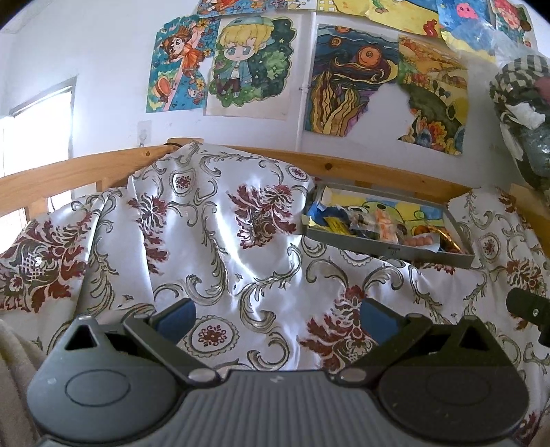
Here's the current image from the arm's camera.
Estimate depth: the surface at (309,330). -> 32.6 cm
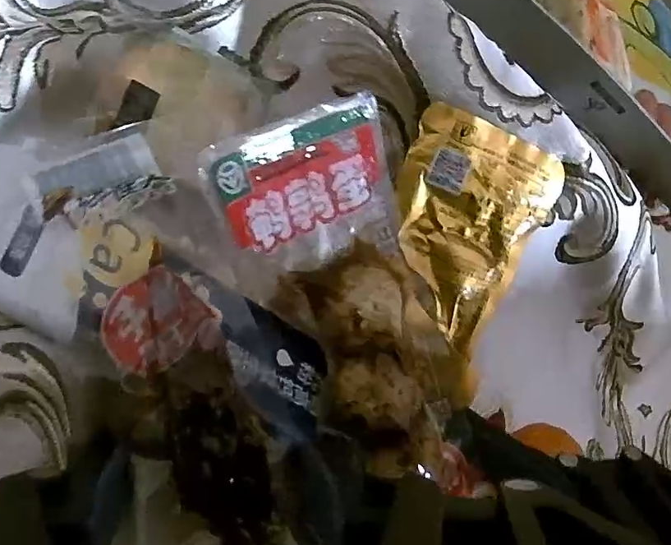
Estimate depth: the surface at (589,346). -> 28.3 cm
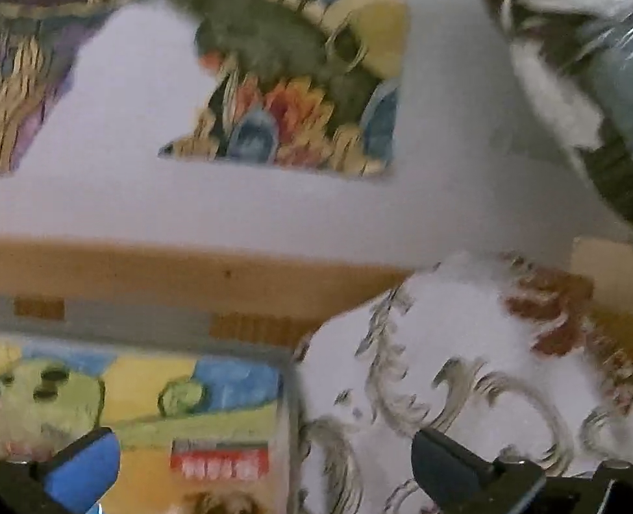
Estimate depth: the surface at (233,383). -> 35.0 cm
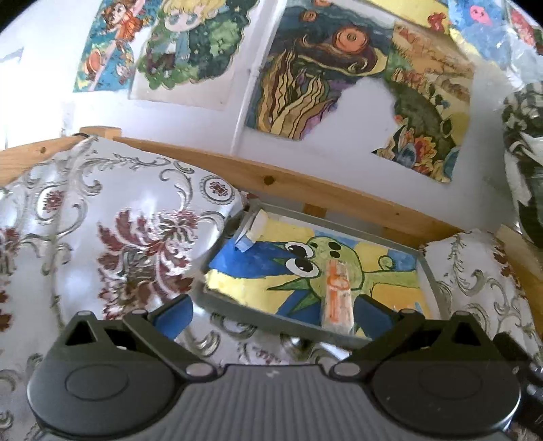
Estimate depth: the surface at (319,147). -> 51.8 cm
